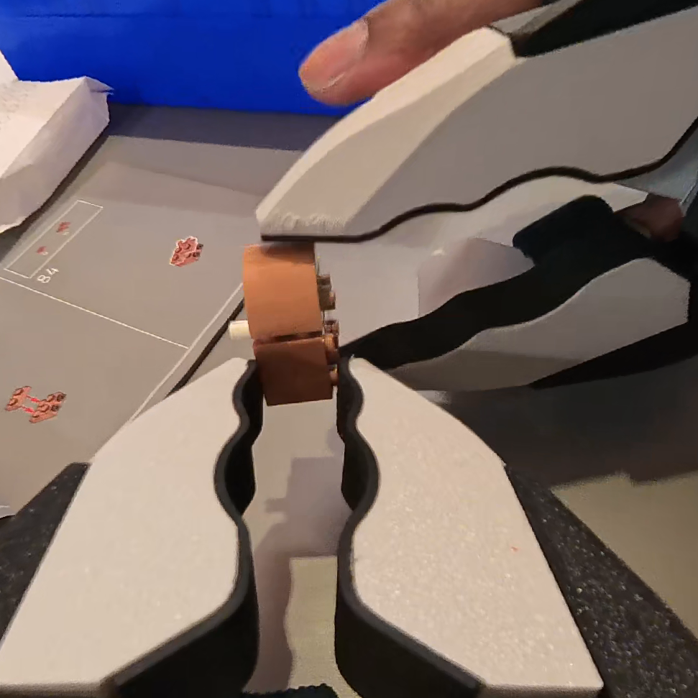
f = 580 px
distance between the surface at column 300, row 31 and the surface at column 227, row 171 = 7.2 cm
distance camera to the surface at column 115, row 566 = 7.0 cm
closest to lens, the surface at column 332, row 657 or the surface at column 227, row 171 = the surface at column 332, row 657
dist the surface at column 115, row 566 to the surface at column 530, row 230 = 14.8 cm
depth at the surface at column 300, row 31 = 29.5 cm
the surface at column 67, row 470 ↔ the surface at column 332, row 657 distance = 10.3 cm
